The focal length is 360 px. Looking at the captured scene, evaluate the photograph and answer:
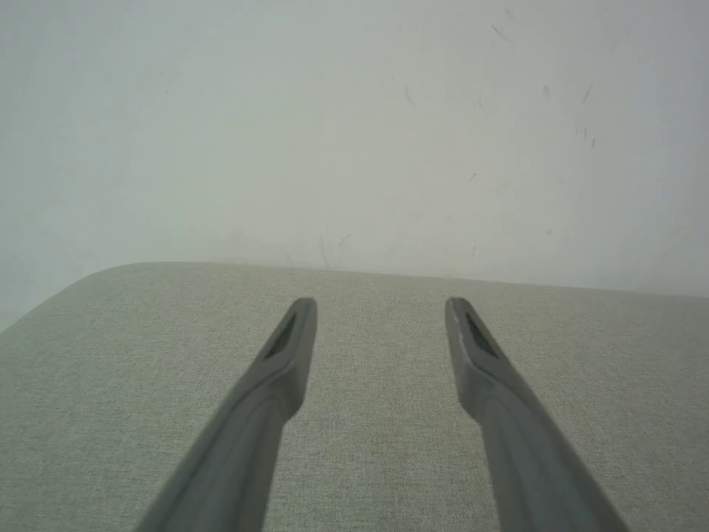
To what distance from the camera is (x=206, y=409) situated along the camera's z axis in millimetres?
264

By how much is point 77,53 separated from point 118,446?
542 millimetres

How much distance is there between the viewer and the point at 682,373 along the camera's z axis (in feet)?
1.028

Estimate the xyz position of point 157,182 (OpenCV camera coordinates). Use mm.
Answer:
(-313, -133, 608)

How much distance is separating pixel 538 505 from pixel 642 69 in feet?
2.188

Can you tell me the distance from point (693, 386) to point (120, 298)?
58.0 centimetres

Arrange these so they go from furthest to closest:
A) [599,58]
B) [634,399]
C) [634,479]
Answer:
[599,58] → [634,399] → [634,479]

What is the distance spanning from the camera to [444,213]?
1.993ft

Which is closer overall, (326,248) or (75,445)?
(75,445)

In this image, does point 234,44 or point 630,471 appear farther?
point 234,44

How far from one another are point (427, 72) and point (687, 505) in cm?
53.6

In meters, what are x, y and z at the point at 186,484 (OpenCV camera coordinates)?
(-0.026, 0.033, 0.058)

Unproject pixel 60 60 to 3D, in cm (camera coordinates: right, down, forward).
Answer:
(-41.0, -28.7, 52.1)

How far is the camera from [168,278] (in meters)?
0.457

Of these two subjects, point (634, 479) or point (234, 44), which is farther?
point (234, 44)

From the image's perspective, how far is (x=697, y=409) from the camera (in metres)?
0.272

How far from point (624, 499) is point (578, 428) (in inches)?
2.48

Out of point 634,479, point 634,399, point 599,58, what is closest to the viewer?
point 634,479

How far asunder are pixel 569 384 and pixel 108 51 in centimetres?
69.7

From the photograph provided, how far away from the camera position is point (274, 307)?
392 mm

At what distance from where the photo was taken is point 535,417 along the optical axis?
0.070 m

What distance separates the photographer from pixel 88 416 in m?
0.271

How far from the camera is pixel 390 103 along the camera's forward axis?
52.8cm
